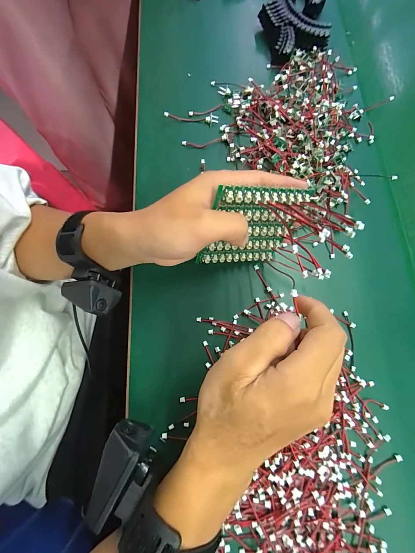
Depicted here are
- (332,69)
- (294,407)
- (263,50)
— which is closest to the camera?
(294,407)

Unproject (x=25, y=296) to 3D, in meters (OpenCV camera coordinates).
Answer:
(-0.245, 0.026, 0.343)

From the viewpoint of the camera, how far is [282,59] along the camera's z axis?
34.6 centimetres

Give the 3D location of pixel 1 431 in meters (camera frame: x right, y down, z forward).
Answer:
(-0.223, 0.168, 0.275)

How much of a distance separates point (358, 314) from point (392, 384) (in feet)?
0.297

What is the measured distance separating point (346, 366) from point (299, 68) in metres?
0.388

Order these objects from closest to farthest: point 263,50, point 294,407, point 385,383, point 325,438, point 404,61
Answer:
point 294,407
point 325,438
point 385,383
point 263,50
point 404,61

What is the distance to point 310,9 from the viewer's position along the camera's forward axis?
372 millimetres

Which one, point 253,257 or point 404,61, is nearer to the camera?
point 253,257

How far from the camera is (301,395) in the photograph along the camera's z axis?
0.139 metres

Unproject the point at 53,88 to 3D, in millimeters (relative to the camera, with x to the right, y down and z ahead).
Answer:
(-325, -396, 536)

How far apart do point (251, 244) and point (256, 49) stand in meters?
0.357

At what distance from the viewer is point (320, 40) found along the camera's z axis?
0.350m

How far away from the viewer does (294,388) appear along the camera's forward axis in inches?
5.52

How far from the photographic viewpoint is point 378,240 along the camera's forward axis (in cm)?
31.0

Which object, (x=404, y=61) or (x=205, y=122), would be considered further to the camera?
(x=404, y=61)

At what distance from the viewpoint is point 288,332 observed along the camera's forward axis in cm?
16.3

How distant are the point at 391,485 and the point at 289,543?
12.8cm

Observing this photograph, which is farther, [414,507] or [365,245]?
[365,245]

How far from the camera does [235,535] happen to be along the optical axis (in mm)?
212

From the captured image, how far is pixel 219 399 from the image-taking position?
156 mm

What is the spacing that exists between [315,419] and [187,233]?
0.141 meters

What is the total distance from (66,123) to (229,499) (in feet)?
2.632
